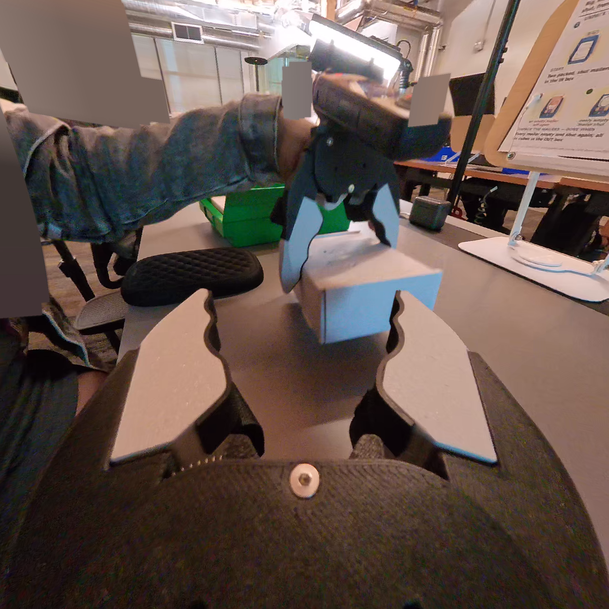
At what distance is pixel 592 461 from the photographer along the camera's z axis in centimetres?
18.2

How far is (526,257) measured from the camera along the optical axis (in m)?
0.456

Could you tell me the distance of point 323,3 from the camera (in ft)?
13.303

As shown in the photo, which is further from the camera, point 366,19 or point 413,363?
point 366,19

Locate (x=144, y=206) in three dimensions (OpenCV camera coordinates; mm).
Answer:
(-181, -110, 289)

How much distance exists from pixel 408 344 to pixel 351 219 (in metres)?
0.230

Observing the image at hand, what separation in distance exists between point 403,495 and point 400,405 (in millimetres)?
24

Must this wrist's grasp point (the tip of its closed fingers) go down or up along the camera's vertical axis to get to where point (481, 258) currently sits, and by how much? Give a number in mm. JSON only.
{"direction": "up", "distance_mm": 75}

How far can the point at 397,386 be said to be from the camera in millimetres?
74

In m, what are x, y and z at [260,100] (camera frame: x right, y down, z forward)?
(-0.041, -0.191, 0.239)

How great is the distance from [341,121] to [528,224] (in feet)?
13.047

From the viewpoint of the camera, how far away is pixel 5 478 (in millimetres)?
161

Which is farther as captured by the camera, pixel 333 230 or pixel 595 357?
pixel 333 230

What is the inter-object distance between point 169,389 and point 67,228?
331 mm

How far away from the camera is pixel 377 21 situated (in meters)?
4.413

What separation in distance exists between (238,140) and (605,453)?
0.400 m

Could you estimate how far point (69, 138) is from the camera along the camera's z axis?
25.9cm

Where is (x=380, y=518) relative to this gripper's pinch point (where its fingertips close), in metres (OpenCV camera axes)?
(0.014, 0.046, -0.100)

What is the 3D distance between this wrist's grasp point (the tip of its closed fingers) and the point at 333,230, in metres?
0.444

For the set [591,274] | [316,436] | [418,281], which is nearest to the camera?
[316,436]

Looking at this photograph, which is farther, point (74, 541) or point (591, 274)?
point (591, 274)

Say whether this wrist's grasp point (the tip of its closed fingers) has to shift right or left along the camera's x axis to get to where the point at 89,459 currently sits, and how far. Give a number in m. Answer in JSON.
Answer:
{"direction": "left", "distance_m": 0.047}

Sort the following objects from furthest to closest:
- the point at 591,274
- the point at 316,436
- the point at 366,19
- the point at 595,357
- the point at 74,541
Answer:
the point at 366,19 > the point at 591,274 > the point at 595,357 > the point at 316,436 > the point at 74,541

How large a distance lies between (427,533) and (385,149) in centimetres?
17.7

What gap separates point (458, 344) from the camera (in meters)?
0.090

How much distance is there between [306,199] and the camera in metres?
0.221

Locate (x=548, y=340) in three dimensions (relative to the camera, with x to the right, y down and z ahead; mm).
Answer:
(276, 40, 290)
